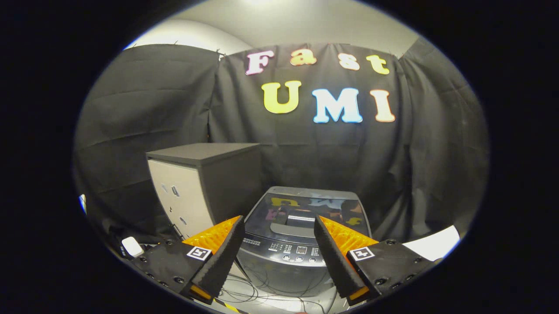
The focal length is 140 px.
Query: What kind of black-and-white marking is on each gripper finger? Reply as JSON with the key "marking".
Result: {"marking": "square fiducial tag"}
Query: In terms of distance from the camera, does point column 194, row 105 exceed the taller cabinet @ column 196, row 187?
Result: yes
Query: is the washing machine lid @ column 305, row 209 more distant from the lens than point column 272, row 101
Result: no
Query: How far are the taller cabinet @ column 196, row 187 and the washing machine lid @ column 305, row 209 from each other? No need to be exact.
Result: roughly 0.35 meters
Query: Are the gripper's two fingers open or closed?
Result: Open
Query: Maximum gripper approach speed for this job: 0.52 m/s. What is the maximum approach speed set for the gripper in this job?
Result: The maximum approach speed is 0.52 m/s.
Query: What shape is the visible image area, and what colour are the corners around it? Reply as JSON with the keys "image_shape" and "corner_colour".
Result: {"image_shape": "oval", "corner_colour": "black"}
